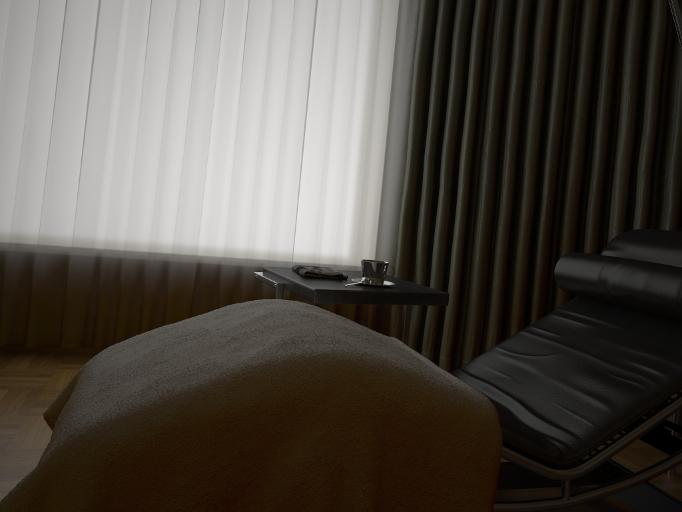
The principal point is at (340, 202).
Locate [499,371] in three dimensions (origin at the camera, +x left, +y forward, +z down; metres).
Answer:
(-0.44, 1.63, 0.47)

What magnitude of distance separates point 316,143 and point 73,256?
4.04 ft

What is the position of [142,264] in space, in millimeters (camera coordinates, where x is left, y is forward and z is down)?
(914, 2713, 283)

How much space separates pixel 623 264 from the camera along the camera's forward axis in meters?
1.60

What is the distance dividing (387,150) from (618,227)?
3.71 feet

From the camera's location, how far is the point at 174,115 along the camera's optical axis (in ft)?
8.95

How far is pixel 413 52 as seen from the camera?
3.06 meters

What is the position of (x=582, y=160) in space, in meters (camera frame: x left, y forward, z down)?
(-1.07, 2.61, -0.19)

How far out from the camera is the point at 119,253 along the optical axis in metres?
2.68

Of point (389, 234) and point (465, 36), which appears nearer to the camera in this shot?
point (465, 36)

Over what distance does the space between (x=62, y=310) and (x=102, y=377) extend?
1.60 m

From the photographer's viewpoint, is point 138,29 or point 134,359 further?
point 138,29

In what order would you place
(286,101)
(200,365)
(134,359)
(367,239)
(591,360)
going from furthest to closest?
1. (367,239)
2. (286,101)
3. (591,360)
4. (134,359)
5. (200,365)

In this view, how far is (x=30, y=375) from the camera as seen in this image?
2.30 metres

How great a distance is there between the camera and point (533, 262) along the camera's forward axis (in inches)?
108

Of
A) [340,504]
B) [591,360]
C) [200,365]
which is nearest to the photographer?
[340,504]

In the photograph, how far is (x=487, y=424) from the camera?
1126 millimetres

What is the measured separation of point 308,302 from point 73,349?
111 cm

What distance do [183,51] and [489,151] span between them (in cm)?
150

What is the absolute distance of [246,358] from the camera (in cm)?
107

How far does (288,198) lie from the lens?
113 inches

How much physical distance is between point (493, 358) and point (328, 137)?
1.51 m

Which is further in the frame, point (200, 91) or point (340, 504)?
point (200, 91)
